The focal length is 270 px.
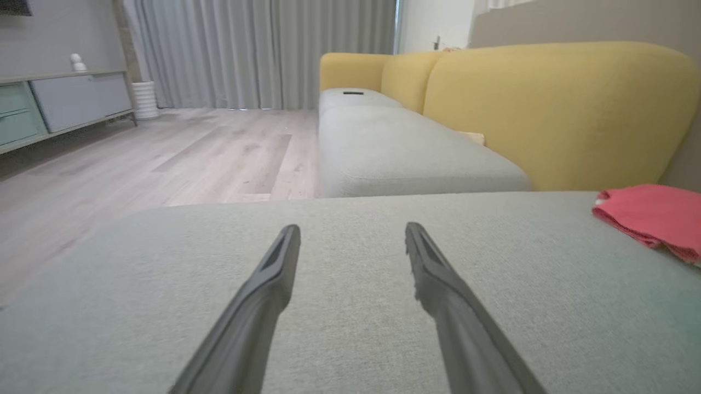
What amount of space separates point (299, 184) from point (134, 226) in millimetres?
1045

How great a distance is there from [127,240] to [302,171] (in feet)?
4.19

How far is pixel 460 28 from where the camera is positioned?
5.835 ft

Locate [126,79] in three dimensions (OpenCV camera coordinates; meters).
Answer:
(-2.004, -1.159, 2.310)

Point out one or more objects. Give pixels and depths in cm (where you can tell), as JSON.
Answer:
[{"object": "low sideboard", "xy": [60, 103], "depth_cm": 165.3}, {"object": "garment", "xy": [652, 214]}]

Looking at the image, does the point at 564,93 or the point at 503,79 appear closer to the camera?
the point at 564,93

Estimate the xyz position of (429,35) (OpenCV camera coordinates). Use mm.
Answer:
(687, -1505, 2290)

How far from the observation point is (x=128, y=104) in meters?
2.36

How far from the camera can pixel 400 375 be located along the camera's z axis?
19.7 cm

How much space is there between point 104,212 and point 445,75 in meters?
1.70

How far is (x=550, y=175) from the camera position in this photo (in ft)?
2.36

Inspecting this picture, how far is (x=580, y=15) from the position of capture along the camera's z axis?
3.035 feet

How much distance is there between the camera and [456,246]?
32.9 centimetres

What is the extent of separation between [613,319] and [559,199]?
314mm

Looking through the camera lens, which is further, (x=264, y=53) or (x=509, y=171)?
(x=264, y=53)

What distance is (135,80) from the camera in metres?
2.64

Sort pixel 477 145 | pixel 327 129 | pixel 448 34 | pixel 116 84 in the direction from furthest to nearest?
pixel 116 84 → pixel 448 34 → pixel 327 129 → pixel 477 145

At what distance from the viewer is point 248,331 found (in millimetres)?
66
